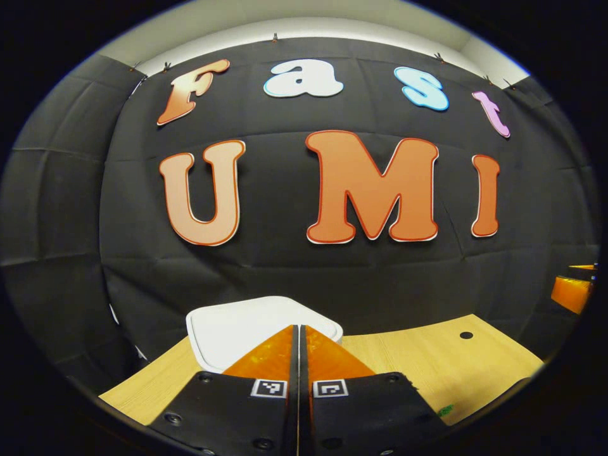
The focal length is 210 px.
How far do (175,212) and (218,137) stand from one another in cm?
30.4

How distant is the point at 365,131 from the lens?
47.8 centimetres

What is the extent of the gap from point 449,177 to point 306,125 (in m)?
0.451

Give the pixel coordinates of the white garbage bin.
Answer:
[234, 324]

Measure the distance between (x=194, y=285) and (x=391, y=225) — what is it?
65.6cm

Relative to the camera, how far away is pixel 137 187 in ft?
1.799

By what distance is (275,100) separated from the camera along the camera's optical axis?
495 millimetres

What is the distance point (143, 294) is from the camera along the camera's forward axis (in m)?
0.581

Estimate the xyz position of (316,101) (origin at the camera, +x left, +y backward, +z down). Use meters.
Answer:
(-0.042, -0.484, -0.423)

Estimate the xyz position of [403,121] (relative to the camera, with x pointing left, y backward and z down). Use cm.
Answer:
(-29.4, -46.7, -35.4)

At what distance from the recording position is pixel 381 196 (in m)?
0.488

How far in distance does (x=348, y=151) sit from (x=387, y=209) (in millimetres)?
199

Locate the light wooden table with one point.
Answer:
[437,361]

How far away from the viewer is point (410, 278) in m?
0.527

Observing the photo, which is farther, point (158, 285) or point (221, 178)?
point (158, 285)

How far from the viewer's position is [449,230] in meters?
0.492

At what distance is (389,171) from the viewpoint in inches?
18.78

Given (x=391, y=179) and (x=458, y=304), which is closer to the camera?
(x=391, y=179)
